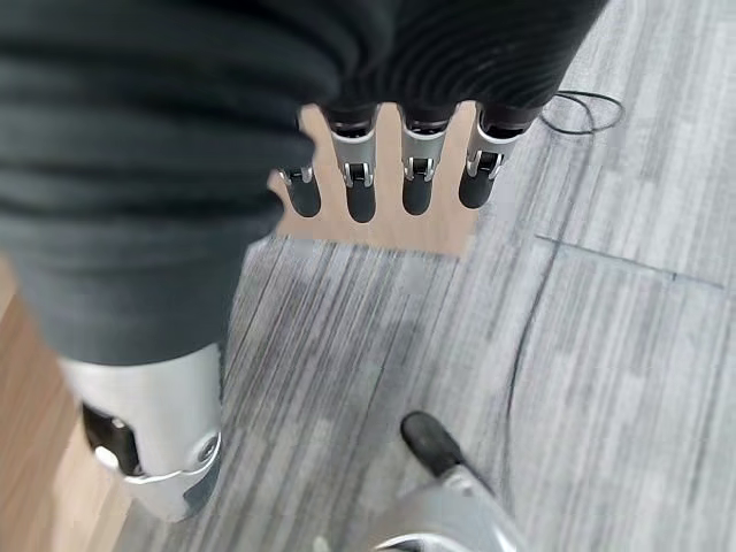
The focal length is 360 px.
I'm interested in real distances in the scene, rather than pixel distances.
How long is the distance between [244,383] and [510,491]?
0.470 m

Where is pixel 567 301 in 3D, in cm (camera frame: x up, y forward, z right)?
(-1.7, 61.1, 36.5)

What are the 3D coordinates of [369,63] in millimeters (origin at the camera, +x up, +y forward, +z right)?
(37, 60, 3)

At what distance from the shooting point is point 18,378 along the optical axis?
628 millimetres

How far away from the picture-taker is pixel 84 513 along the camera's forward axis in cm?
58.1

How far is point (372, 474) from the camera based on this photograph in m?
0.596

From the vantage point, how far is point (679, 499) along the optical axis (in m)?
0.531

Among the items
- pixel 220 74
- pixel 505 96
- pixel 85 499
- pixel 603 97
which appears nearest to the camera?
pixel 220 74

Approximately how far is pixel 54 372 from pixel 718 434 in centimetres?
106.9

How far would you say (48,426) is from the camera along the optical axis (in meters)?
0.606

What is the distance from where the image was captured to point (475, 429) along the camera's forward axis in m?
0.589

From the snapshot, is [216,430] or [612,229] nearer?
[216,430]

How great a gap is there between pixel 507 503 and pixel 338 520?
0.874 feet

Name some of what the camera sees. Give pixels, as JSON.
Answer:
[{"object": "carpet", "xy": [598, 378]}]

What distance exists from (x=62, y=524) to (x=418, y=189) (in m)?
0.772

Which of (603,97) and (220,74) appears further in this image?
(603,97)

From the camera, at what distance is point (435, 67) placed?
62 mm

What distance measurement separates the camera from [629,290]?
1.975 ft
